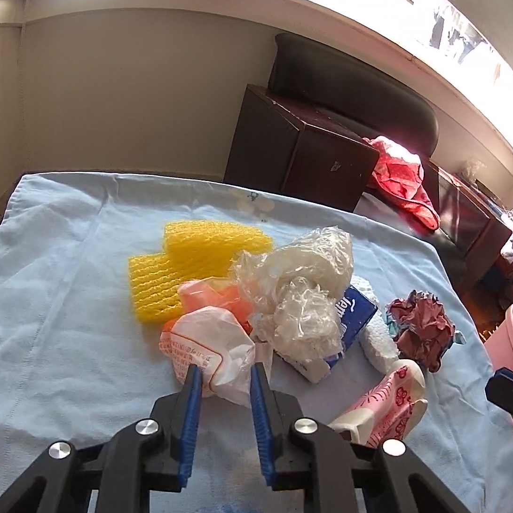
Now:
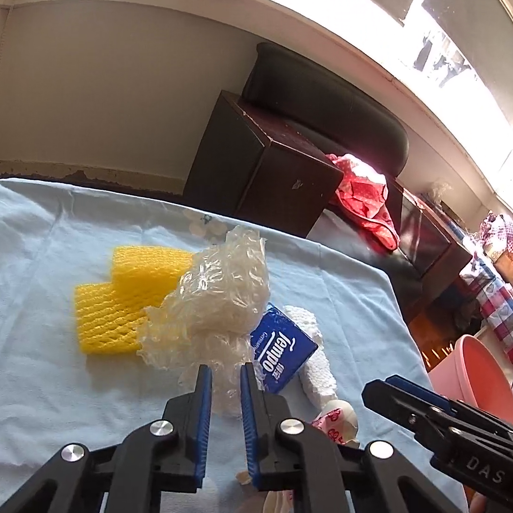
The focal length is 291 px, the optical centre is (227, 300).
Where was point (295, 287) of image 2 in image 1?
hidden
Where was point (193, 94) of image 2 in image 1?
[220, 90]
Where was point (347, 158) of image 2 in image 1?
[380, 140]
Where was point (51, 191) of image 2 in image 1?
[94, 178]
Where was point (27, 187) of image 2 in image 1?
[70, 177]
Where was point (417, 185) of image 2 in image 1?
[451, 164]
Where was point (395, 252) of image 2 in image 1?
[437, 232]
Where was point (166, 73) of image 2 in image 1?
[190, 72]
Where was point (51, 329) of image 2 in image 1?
[104, 302]
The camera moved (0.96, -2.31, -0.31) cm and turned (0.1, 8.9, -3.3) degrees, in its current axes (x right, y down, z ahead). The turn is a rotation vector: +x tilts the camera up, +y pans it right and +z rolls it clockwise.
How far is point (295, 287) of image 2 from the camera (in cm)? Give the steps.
In image 1: hidden, so can't triangulate
Depth ≈ 29.8 cm
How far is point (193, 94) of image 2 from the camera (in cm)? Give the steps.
In image 1: (220, 90)
Lens distortion: too large to triangulate
Depth ≈ 91.1 cm
